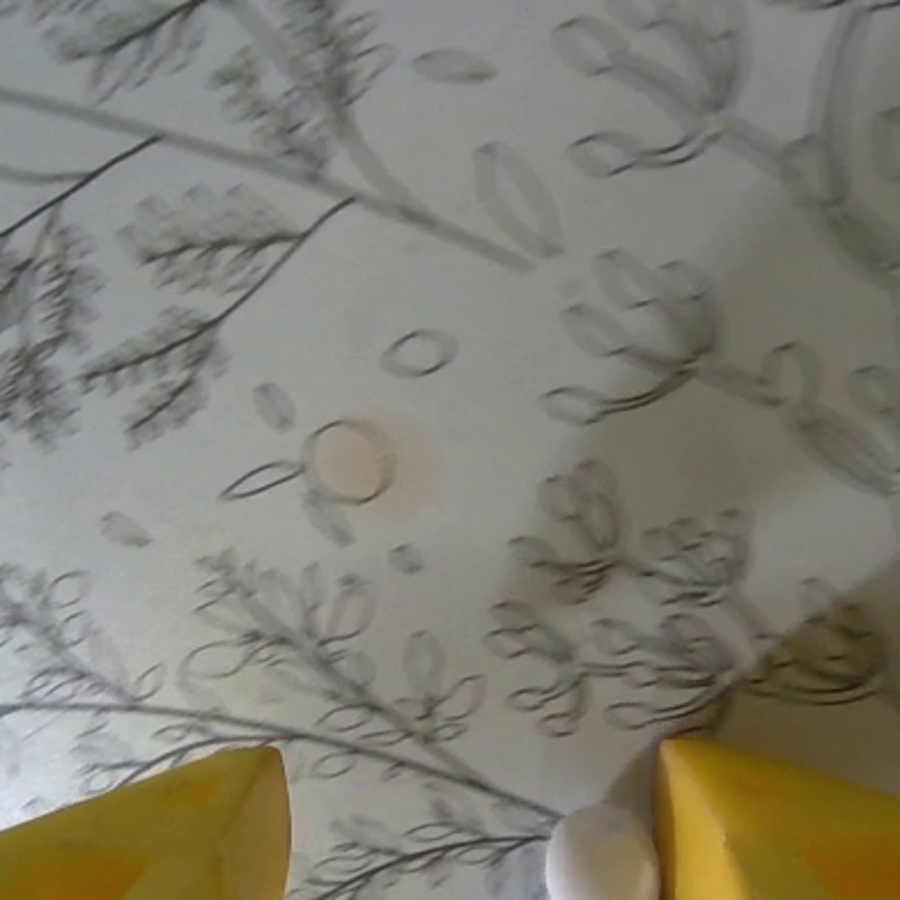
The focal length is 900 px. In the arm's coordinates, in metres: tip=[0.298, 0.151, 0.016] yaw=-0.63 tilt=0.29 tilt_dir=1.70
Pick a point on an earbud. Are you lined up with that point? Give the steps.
Earbud: pixel (604, 873)
Where the gripper would land: (482, 759)
Error right in the image ~ 0.014 m
Error up in the image ~ -0.009 m
Image right, in the arm's axes = (cos(yaw), sin(yaw)) = (cos(-0.63), sin(-0.63)) = (0.808, -0.589)
Image up, in the arm's axes = (-sin(yaw), cos(yaw)) = (0.589, 0.808)
Move = error right * image right + error up * image up = 0.014 * (0.808, -0.589) + (-0.009) * (0.589, 0.808) = (0.006, -0.016) m
Goal = tip + move = (0.298, 0.151) + (0.006, -0.016) = (0.304, 0.135) m
Length of the move = sqrt(0.006**2 + (-0.016)**2) = 0.017 m
Lined up (within 0.02 m)? 0.017 < 0.02, so yes
